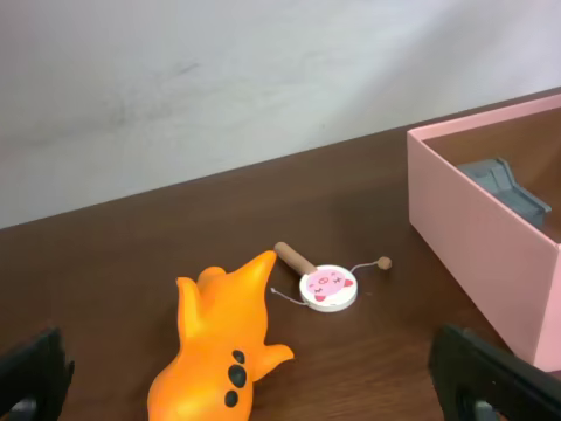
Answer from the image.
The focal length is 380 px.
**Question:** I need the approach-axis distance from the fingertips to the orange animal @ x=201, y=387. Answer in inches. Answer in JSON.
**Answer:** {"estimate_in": 3.0}

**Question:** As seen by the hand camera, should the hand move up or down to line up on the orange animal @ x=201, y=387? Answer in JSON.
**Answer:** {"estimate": "down"}

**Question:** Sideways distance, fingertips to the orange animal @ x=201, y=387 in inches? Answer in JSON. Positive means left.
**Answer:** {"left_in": 1.1}

